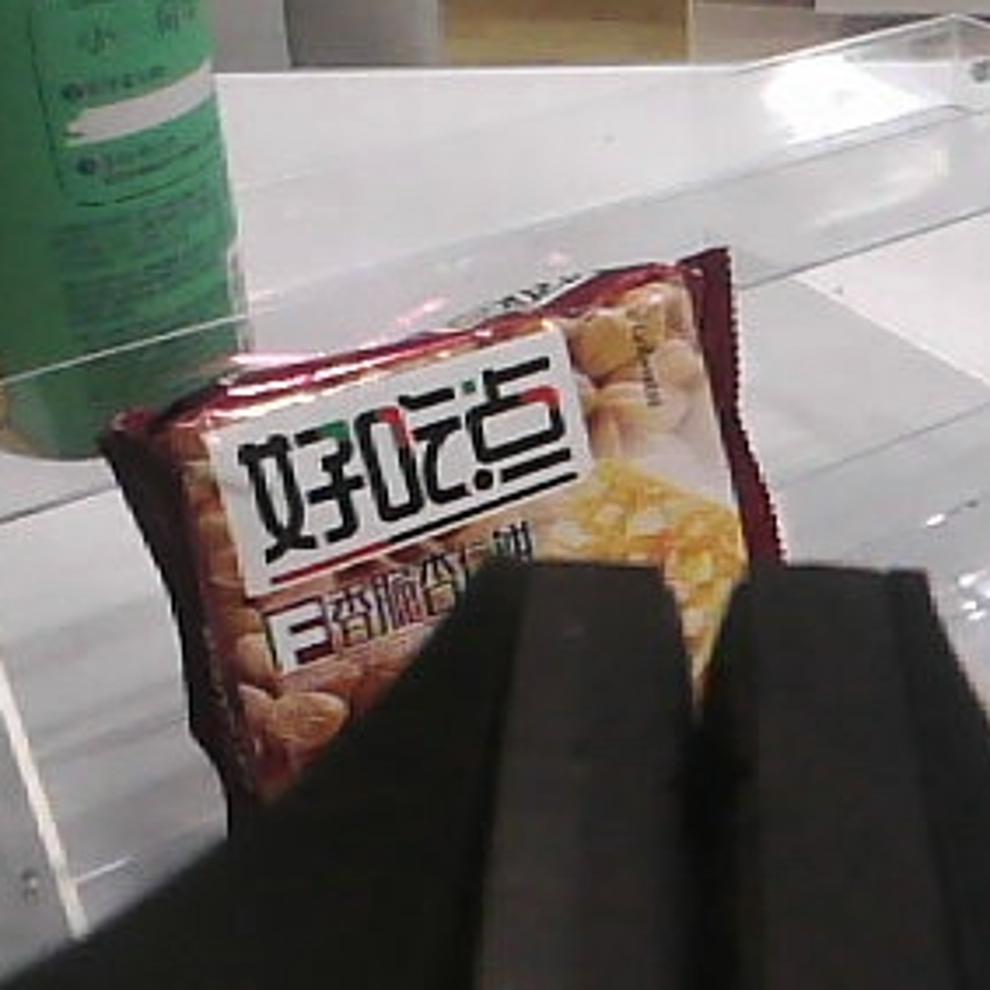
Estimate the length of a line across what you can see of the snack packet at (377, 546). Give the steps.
Actual size ≈ 13.2 cm
Edge pixels: (173, 607), (743, 438)
Apparent size = sqrt((743 - 173)^2 + (607 - 438)^2) = 595 px
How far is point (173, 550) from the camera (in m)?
0.335
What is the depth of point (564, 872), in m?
0.082
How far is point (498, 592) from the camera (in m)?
0.107
